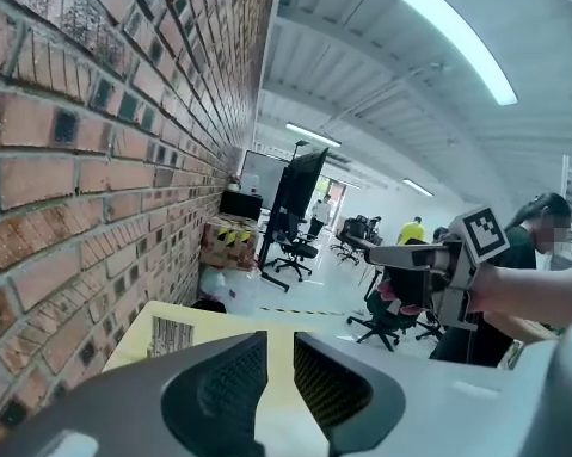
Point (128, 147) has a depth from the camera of 25.7 centimeters.
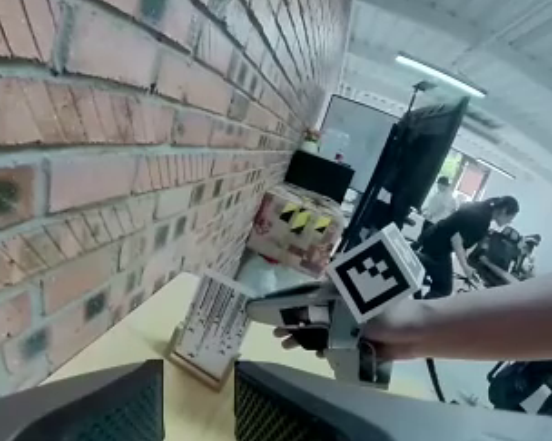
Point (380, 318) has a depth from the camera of 27.1 centimeters.
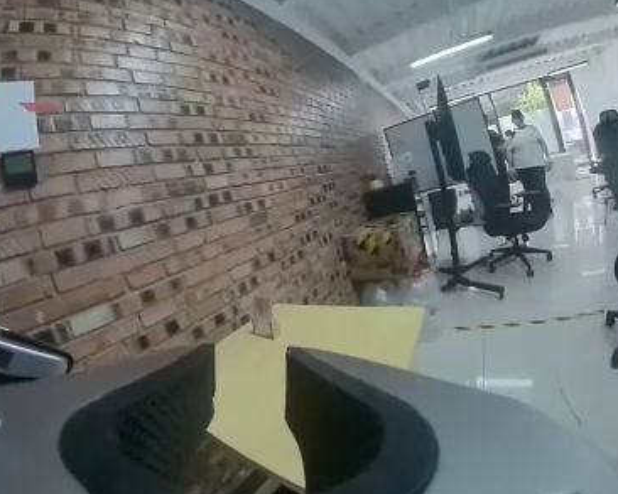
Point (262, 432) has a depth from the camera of 44.5 centimeters.
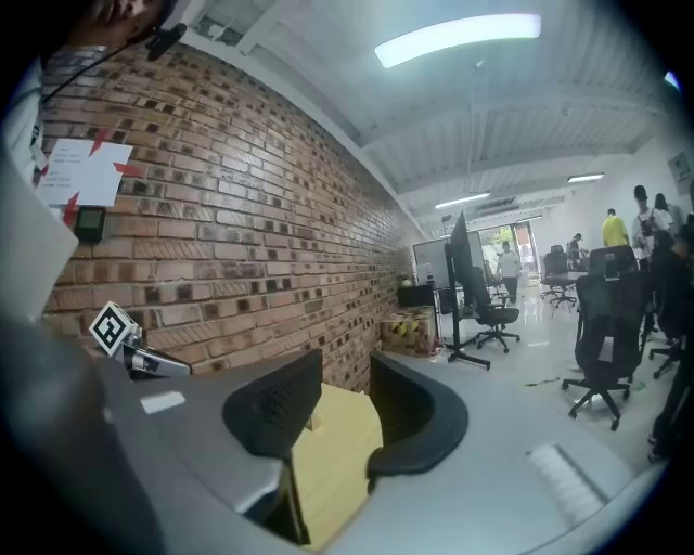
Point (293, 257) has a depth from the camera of 72.3 centimeters.
